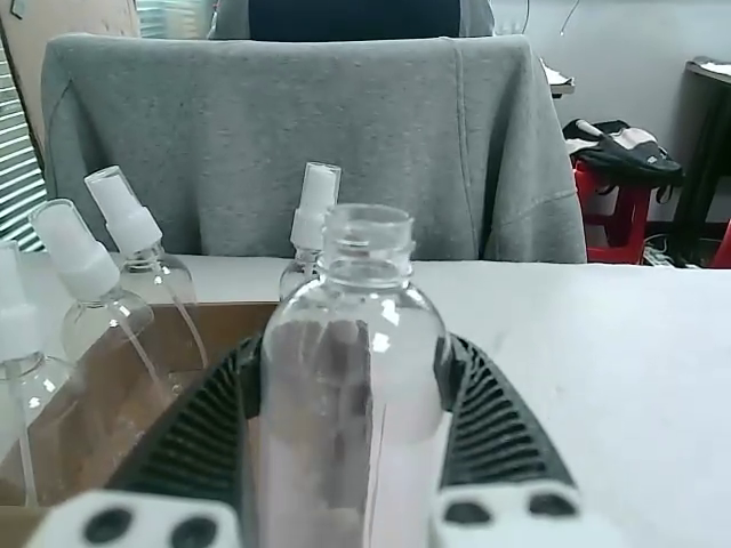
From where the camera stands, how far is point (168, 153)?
515 millimetres

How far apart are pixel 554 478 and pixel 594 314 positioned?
0.373m

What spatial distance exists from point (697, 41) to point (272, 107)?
6.515 feet

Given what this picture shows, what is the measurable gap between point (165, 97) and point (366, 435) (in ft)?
1.508

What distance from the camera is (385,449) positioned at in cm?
12.3

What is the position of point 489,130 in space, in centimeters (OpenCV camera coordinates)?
(10.7, -13.3, 47.6)

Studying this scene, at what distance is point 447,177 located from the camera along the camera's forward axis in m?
0.495

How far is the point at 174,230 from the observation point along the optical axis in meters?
0.559

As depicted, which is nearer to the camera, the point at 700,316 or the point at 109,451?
the point at 109,451

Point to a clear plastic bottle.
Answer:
(348, 287)

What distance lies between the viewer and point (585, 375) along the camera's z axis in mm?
356

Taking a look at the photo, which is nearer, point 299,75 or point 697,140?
point 299,75

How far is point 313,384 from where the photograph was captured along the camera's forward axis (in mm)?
118

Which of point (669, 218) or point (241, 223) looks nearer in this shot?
point (241, 223)

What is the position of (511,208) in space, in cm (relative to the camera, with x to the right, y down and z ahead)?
(13.6, -6.5, 50.9)

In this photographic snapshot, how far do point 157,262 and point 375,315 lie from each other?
198 mm

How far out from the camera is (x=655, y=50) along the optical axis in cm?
188.6

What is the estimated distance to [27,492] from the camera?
22.8cm
